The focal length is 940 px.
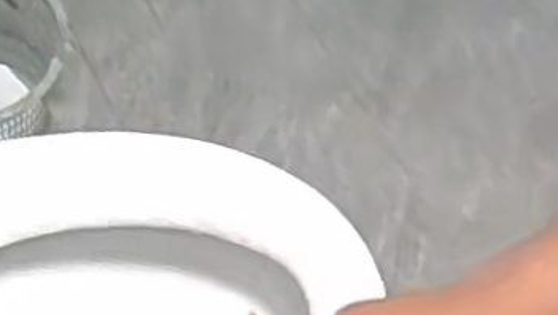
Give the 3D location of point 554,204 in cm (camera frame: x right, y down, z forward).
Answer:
(35.1, 6.1, 124.4)

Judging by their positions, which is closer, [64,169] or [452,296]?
[452,296]

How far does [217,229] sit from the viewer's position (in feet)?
2.445

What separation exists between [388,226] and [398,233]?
1.4cm

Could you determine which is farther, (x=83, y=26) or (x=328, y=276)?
(x=83, y=26)

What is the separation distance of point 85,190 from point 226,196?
112 millimetres

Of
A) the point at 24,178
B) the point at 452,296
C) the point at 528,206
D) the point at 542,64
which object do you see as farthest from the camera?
the point at 542,64

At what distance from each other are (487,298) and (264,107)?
0.853 m

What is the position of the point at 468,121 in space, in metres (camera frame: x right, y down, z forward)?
(0.254, -0.047, 1.304)

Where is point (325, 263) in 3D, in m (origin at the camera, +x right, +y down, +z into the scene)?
(0.036, 0.083, 0.747)

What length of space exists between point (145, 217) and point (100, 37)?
65.8 cm

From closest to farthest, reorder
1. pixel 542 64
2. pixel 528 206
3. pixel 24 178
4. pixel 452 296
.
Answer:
pixel 452 296 < pixel 24 178 < pixel 528 206 < pixel 542 64

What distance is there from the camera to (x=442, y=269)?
113.0 cm

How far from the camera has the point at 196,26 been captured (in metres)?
1.380

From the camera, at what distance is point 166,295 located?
867mm

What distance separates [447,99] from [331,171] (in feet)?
0.674

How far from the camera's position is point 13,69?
121.5 cm

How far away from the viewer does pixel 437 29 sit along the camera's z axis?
1401 mm

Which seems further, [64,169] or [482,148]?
[482,148]

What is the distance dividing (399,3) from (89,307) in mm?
755

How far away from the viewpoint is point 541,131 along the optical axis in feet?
4.288

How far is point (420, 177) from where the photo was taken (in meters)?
1.254

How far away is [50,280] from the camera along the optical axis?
2.692ft
